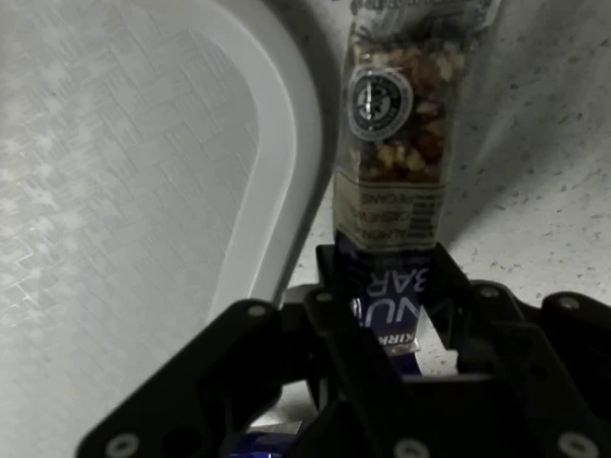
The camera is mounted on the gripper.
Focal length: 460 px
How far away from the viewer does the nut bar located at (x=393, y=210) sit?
The camera is 13.8 centimetres from the nut bar located at (x=393, y=210).
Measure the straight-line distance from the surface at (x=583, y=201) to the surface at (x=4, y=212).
approx 21.9 centimetres
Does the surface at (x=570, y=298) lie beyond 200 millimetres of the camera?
no
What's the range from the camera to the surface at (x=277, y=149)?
The depth is 15.6 centimetres.
